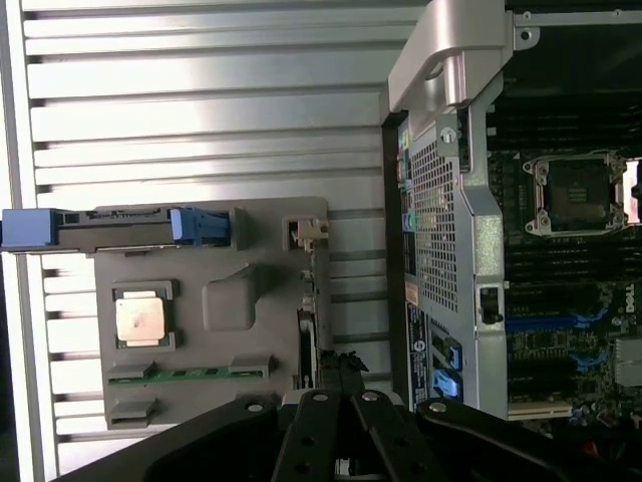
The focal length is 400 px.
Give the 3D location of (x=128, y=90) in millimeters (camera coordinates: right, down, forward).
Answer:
(-181, -146, 370)

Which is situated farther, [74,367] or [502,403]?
[74,367]

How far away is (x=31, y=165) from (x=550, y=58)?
44.5 centimetres

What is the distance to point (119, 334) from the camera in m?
0.352

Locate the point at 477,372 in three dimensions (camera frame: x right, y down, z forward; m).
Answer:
(0.086, 0.069, 0.214)

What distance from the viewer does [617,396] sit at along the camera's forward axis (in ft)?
1.219

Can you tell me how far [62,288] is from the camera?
1.226 ft

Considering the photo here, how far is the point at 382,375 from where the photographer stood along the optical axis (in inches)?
15.03

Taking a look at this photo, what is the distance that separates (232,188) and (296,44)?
0.149 meters

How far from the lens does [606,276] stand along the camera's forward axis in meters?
0.365

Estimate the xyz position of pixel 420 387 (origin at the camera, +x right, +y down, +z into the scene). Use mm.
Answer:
(94, 132, 367)

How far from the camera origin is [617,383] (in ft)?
1.208

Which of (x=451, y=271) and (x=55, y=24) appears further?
(x=55, y=24)

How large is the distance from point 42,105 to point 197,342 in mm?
268

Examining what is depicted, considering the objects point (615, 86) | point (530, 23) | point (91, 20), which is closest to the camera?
point (530, 23)

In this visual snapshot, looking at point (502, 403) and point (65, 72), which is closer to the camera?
point (502, 403)

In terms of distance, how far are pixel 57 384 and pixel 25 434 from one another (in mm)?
58

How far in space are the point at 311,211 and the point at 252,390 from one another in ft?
0.582

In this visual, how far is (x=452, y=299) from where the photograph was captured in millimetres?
246

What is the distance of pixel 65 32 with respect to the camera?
0.369 metres

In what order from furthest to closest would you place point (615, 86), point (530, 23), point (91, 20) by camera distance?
point (91, 20)
point (615, 86)
point (530, 23)

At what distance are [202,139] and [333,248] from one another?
162mm

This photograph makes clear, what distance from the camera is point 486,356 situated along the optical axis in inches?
8.38
